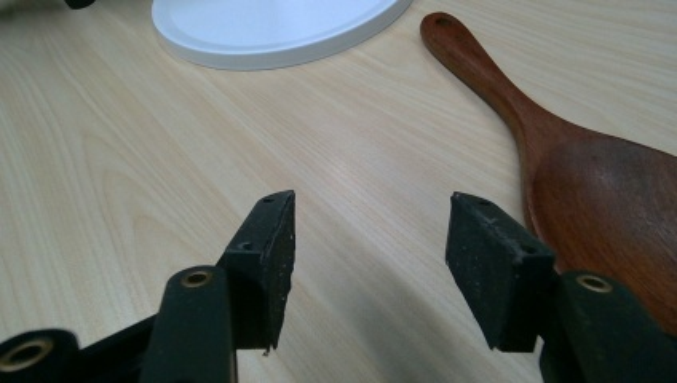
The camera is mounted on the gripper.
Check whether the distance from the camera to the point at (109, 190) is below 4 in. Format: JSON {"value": false}
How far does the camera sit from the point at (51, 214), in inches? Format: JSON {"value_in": 7.0}
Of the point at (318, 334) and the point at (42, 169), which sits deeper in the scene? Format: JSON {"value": "point at (42, 169)"}
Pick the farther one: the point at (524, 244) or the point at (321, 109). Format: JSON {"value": "point at (321, 109)"}
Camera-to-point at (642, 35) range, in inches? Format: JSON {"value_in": 7.8}
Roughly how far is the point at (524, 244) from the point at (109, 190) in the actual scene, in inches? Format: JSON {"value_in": 7.6}
